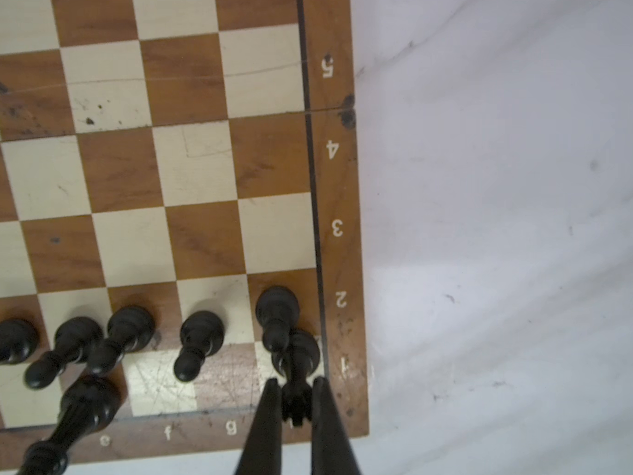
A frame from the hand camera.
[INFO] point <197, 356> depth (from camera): 4 in.
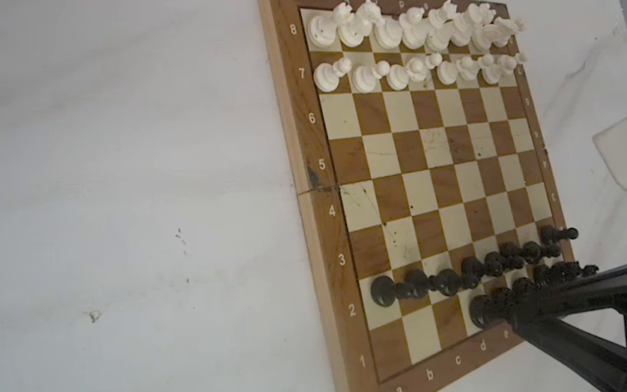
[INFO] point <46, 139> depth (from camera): 9 in.
